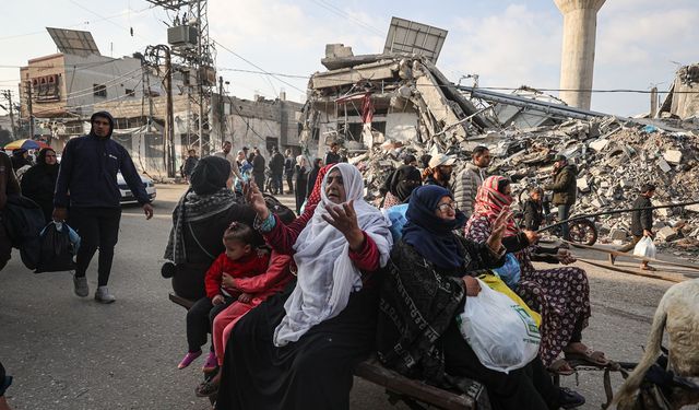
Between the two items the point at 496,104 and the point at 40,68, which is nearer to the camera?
the point at 496,104

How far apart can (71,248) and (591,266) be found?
24.2 ft

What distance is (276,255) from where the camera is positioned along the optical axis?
2734 millimetres

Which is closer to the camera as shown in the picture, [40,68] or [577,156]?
[577,156]

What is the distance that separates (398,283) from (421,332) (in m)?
0.26

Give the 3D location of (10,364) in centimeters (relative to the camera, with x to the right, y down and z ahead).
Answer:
(-253, 119, 315)

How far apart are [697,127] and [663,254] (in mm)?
9594

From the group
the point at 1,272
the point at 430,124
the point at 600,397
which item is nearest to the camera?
the point at 600,397

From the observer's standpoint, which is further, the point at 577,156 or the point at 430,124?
the point at 430,124

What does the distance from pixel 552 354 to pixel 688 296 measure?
789 mm

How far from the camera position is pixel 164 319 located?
4105 millimetres

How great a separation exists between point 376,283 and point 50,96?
44044 mm

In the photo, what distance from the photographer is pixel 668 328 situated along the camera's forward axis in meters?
2.12

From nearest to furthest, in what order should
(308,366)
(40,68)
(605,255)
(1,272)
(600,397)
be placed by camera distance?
(308,366) → (600,397) → (1,272) → (605,255) → (40,68)

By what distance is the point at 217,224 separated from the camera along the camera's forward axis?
3.00m

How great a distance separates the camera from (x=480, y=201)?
10.7 ft

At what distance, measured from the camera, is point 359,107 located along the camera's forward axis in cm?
2239

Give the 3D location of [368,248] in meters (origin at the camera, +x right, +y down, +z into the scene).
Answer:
(0.09, 0.22, 2.10)

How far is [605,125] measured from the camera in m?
13.8

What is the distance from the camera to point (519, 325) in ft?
6.62

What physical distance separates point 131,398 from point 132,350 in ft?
2.47

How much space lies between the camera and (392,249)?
2297 millimetres

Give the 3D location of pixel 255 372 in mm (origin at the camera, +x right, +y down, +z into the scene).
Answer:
(-517, 914, 2311)
